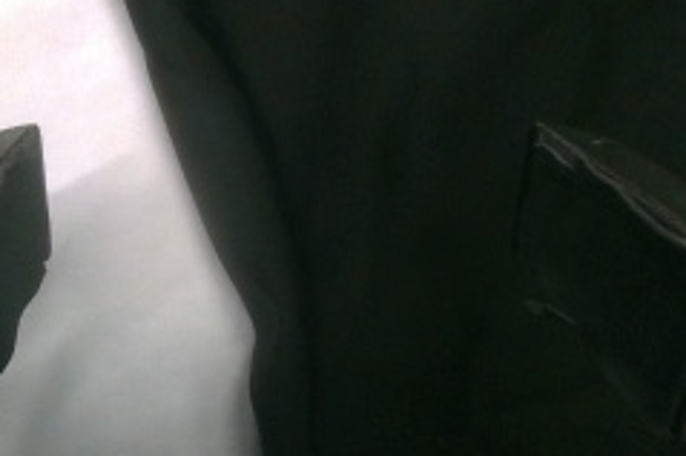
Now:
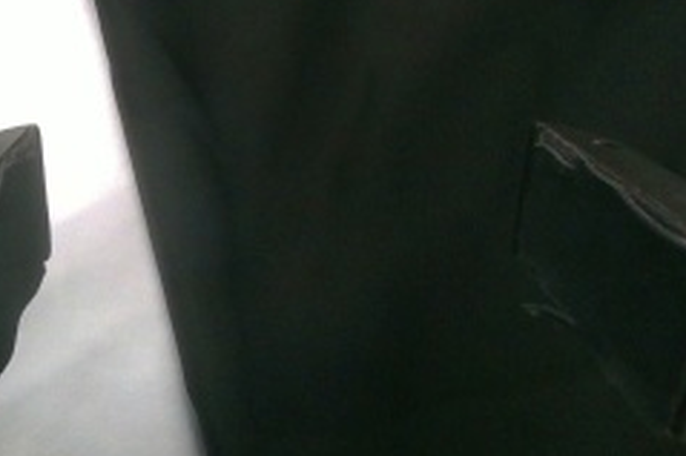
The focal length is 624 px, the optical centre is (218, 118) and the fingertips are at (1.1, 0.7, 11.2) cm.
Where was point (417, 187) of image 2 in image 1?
[469, 173]
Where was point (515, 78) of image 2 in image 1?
[569, 53]
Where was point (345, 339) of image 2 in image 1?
[398, 337]
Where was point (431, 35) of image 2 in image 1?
[476, 7]
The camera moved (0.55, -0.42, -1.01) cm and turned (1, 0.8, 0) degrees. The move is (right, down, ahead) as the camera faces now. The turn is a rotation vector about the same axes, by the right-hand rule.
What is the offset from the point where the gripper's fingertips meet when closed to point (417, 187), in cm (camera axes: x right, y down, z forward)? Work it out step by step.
In image 1: (469, 173)
Lens distortion: small
Without the rotation = (469, 173) rotated by (-1, -0.8, 0) degrees = (459, 184)
Shift in x = 459 - 417 = 42 px
Pixels from centre = 459 - 218 = 241 px
Depth = (focal length · move right - pixels from centre · move ahead) / shift = (624 · 0.55 - 241 · (-1.01)) / 42 = (343.2 - (-243.41)) / 42 = 586.61 / 42 = 14.0 cm
Right of the camera = (x - centre x) · depth / focal length = (417 - 218) · 14.0 / 624 = 4.5 cm
Down from the camera = (y - centre y) · depth / focal length = (187 - 118) · 14.0 / 624 = 1.5 cm
From the fingertips = (right, down, depth) - fingertips = (4.5, 1.5, 14.0) - (1.1, 0.7, 11.2) = (3.4, 0.8, 2.8) cm
Is that point where the fingertips would close? no
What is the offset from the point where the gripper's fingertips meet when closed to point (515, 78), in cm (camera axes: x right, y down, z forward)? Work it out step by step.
In image 1: (569, 53)
Lens distortion: small
Without the rotation = (569, 53) rotated by (-1, -0.8, 0) degrees = (557, 64)
Shift in x = 557 - 515 = 42 px
Pixels from centre = 557 - 218 = 339 px
Depth = (focal length · move right - pixels from centre · move ahead) / shift = (624 · 0.55 - 339 · (-1.01)) / 42 = (343.2 - (-342.39)) / 42 = 685.59 / 42 = 16.3 cm
Right of the camera = (x - centre x) · depth / focal length = (515 - 218) · 16.3 / 624 = 7.8 cm
Down from the camera = (y - centre y) · depth / focal length = (78 - 118) · 16.3 / 624 = -1.0 cm
From the fingertips = (right, down, depth) - fingertips = (7.8, -1.0, 16.3) - (1.1, 0.7, 11.2) = (6.7, -1.7, 5.1) cm
Is that point where the fingertips would close? no
